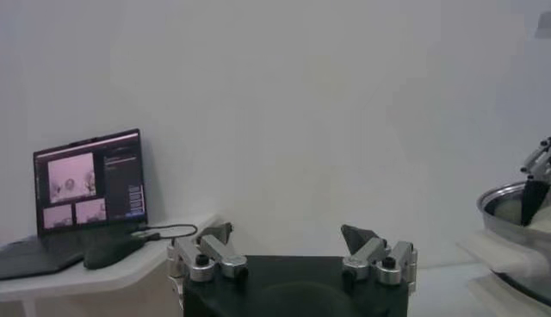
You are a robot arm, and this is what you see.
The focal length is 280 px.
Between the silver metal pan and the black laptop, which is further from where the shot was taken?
The black laptop.

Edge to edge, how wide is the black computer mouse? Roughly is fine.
0.04 m.

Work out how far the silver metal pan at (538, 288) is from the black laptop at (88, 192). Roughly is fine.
0.92 m.

